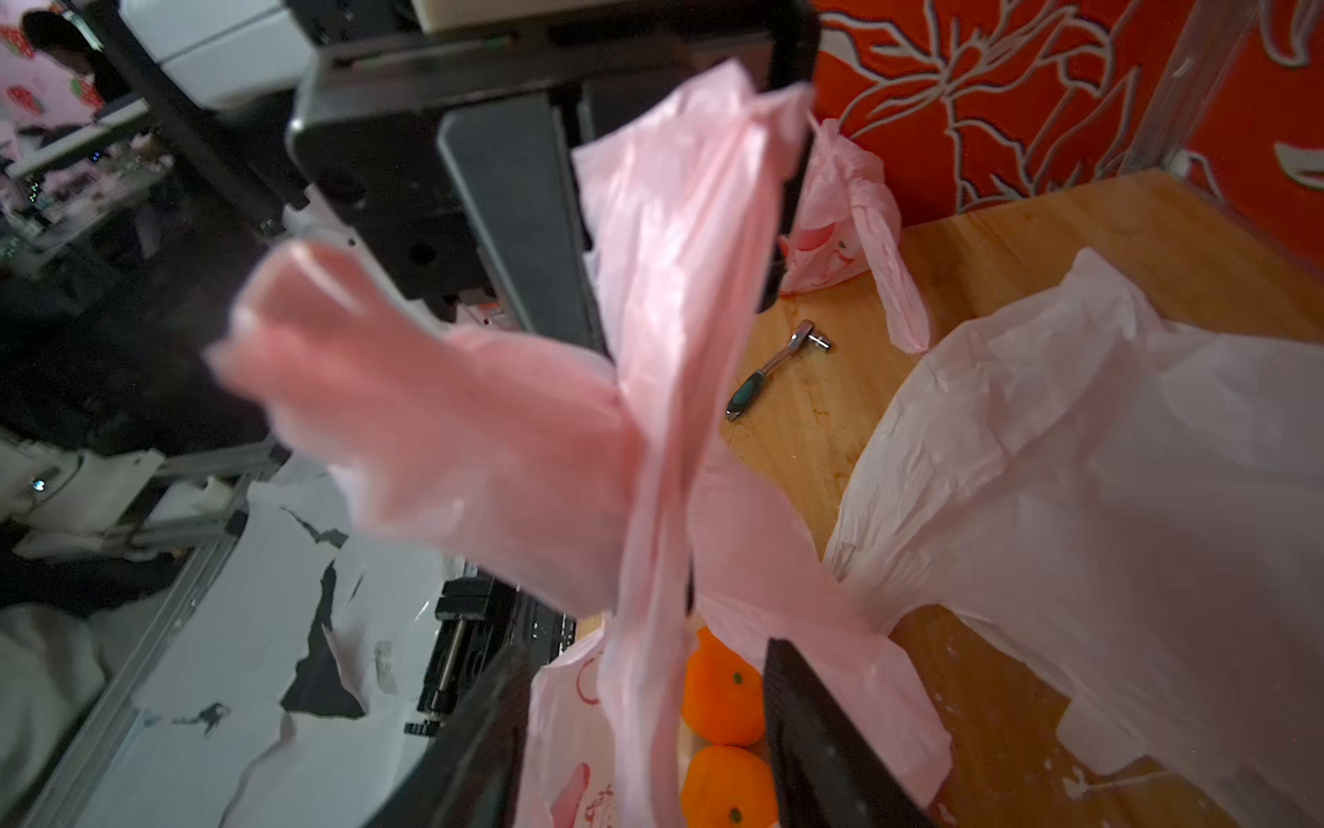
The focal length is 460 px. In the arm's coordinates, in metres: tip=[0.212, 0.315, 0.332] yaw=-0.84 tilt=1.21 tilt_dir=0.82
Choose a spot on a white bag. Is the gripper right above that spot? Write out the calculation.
White bag: at (1111, 501)
Spot straight below the gripper: (760, 797)
Offset right in the picture ≈ 0.296 m
Offset up in the picture ≈ 0.164 m
Picture right, in the arm's axes = (cos(yaw), sin(yaw)) = (cos(-0.84), sin(-0.84)) = (0.667, -0.745)
Picture up, in the arm's axes = (-sin(yaw), cos(yaw)) = (0.745, 0.667)
Move = offset right × picture right + offset up × picture up = 0.296 × (0.667, -0.745) + 0.164 × (0.745, 0.667) = (0.320, -0.111) m
New position = tip + move = (0.212, 0.315) + (0.320, -0.111) = (0.532, 0.204) m
Length of the move = √(0.320² + (-0.111)²) = 0.339 m
Lined up (within 0.02 m)? 0.339 ≥ 0.02, so no
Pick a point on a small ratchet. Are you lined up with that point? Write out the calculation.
Small ratchet: at (748, 392)
Spot straight below the gripper: (760, 797)
Offset right in the picture ≈ 0.039 m (measured in the arm's xy plane; from this camera angle, the point appears left of the landing spot)
Offset up in the picture ≈ 0.330 m
Picture right, in the arm's axes = (cos(yaw), sin(yaw)) = (cos(-0.84), sin(-0.84)) = (0.667, -0.745)
Picture up, in the arm's axes = (-sin(yaw), cos(yaw)) = (0.745, 0.667)
Move = offset right × picture right + offset up × picture up = 0.039 × (0.667, -0.745) + 0.330 × (0.745, 0.667) = (0.272, 0.191) m
New position = tip + move = (0.212, 0.315) + (0.272, 0.191) = (0.484, 0.506) m
Length of the move = √(0.272² + 0.191²) = 0.332 m
Lined up (within 0.02 m)? 0.332 ≥ 0.02, so no
